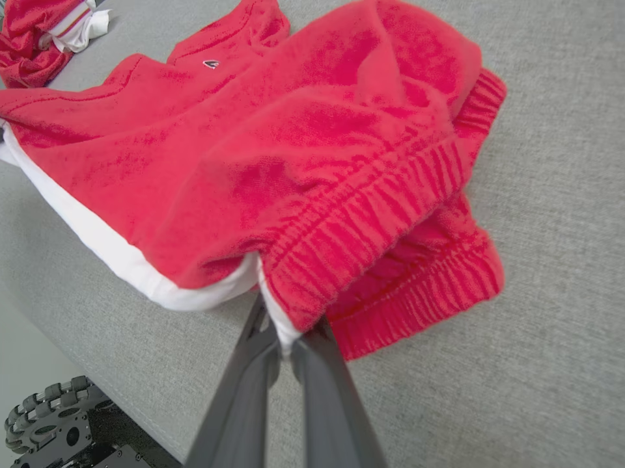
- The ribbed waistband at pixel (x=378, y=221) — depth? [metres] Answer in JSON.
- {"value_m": 0.082}
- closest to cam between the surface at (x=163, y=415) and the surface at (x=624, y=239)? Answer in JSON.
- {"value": "surface at (x=624, y=239)"}
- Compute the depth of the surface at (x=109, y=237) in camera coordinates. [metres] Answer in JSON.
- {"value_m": 0.156}
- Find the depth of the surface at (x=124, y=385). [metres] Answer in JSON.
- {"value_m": 0.172}
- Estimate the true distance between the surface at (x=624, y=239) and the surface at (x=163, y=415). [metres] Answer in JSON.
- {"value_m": 0.220}
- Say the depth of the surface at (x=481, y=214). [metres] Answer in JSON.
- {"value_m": 0.147}
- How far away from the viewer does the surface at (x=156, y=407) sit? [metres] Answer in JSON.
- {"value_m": 0.160}
